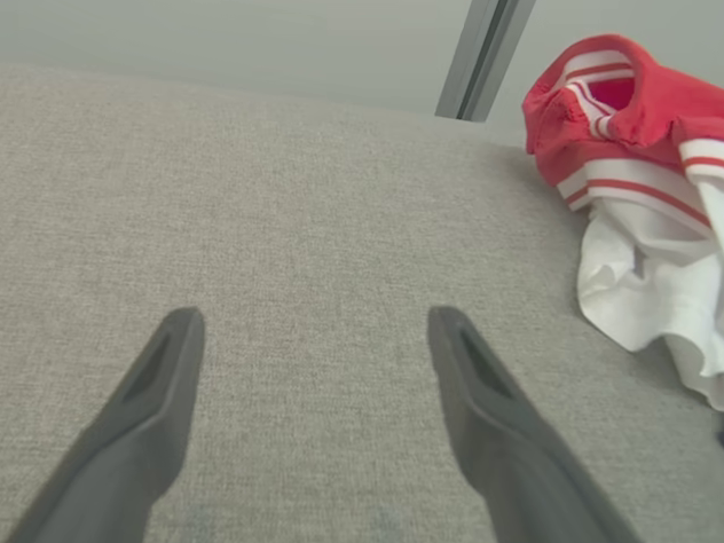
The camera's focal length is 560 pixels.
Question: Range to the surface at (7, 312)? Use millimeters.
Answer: 174 millimeters

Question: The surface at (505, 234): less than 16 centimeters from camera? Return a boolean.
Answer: false

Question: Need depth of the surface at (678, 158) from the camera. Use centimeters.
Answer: 23.8 centimeters

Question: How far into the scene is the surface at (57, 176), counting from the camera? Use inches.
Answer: 9.3 inches

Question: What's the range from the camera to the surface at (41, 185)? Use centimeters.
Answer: 22.7 centimeters

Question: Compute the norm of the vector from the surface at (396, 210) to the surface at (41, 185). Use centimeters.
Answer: 15.7 centimeters

